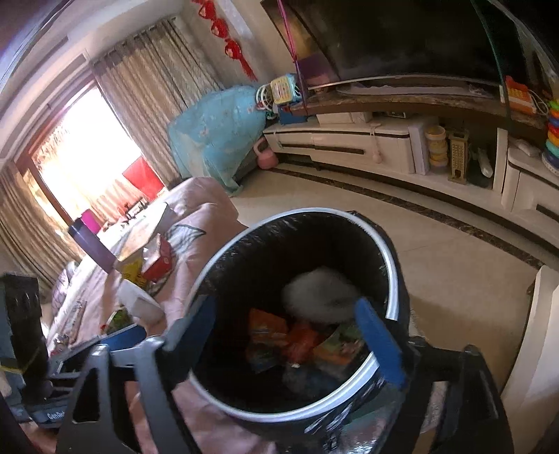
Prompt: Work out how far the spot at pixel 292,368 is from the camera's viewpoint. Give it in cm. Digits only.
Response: 22.8

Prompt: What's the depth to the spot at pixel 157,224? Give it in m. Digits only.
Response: 0.442

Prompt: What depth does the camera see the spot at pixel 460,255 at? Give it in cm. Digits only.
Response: 55.5

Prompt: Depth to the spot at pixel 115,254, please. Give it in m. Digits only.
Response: 0.557

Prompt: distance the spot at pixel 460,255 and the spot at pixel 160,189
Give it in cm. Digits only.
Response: 394.3

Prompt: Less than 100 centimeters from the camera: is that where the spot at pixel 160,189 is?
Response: no

